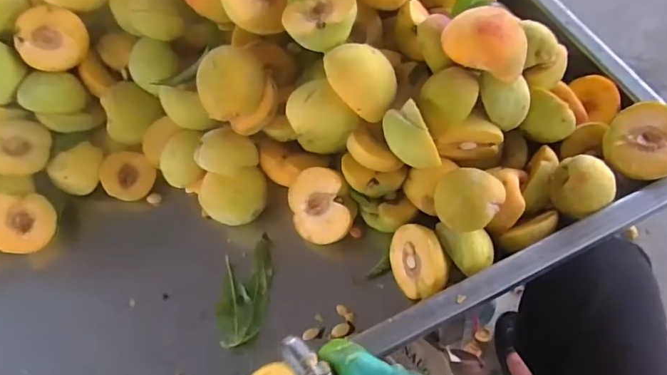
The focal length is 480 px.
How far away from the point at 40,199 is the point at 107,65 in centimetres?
15.3

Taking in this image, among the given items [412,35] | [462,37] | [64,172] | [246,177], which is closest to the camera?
[462,37]

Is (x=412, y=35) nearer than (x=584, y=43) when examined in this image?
Yes

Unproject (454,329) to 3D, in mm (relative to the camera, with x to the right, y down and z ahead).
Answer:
(157, 184, 600)

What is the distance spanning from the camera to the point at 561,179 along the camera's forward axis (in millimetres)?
390

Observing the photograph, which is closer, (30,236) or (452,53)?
(452,53)

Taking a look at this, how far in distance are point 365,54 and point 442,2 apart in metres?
0.134

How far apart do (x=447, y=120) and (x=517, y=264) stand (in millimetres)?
130

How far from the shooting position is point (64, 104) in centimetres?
53.5

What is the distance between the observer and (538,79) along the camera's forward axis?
42.0cm

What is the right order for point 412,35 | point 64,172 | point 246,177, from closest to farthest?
point 412,35, point 246,177, point 64,172

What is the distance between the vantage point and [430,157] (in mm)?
389

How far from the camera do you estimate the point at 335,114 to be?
1.311ft

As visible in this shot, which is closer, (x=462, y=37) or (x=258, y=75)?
(x=462, y=37)

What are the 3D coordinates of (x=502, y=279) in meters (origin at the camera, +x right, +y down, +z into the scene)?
(0.135, 0.073, 0.367)

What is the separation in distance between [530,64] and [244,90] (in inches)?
10.02

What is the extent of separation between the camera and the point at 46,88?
1.730 ft

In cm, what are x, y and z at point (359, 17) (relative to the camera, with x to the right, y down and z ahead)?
(2.6, -15.9, 46.4)

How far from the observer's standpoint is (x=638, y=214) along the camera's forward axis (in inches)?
14.59

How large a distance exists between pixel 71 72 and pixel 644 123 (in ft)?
1.835

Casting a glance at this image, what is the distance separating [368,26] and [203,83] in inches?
6.33

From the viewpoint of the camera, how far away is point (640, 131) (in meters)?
0.399

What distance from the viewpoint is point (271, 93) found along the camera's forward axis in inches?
17.65
